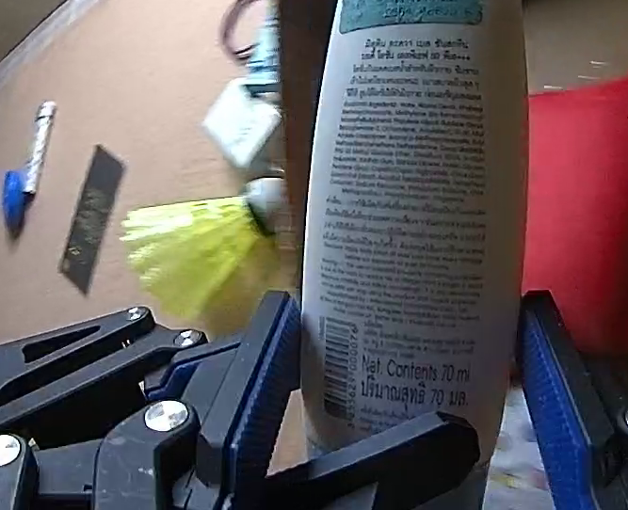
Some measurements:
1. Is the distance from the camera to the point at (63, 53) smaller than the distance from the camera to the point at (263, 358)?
No
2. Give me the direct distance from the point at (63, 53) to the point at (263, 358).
19.7 in
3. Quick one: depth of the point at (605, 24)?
7.6 in
